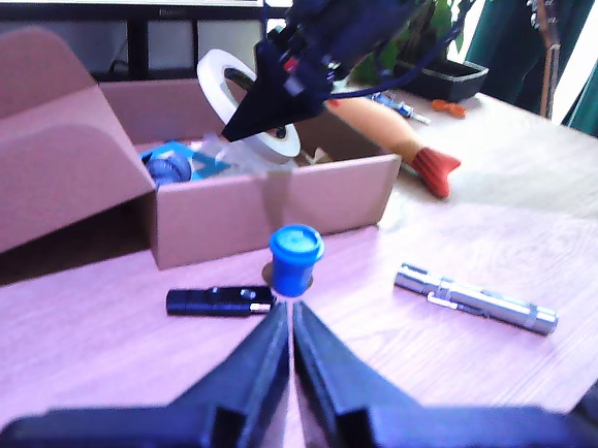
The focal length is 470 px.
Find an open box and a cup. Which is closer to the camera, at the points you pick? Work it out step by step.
Open box: at (278, 210), depth ≈ 35.2 cm
Cup: at (295, 258), depth ≈ 30.4 cm
Comparison: 30.4 < 35.2
Answer: cup
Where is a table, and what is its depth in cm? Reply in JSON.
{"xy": [93, 353], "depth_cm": 26.8}
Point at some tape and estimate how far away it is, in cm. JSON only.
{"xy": [216, 81], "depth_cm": 36.2}
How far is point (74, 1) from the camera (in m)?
0.47
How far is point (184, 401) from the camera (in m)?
0.08
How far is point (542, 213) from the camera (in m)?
0.48
